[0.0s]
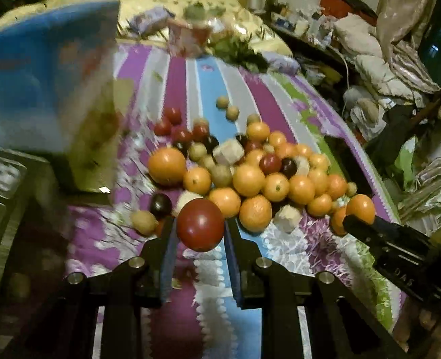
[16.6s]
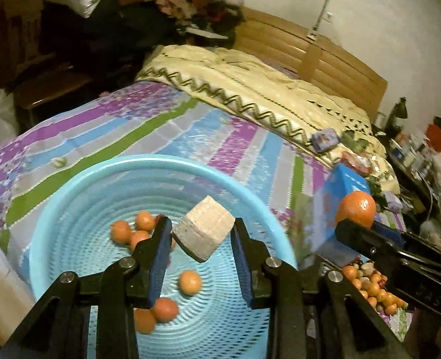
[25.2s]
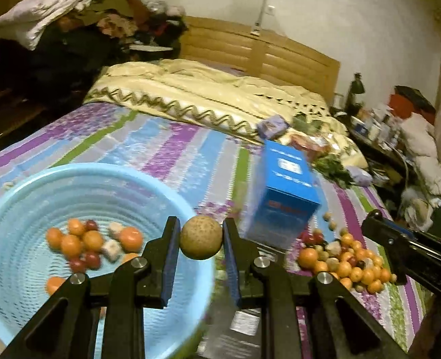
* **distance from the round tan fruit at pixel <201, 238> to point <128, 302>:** 0.059 m
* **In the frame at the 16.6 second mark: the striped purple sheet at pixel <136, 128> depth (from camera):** 0.540 m
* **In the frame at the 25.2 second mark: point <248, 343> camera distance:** 0.171 m
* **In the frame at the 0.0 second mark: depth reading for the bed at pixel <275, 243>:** 0.239 m
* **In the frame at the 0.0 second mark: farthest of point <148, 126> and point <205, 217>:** point <148, 126>
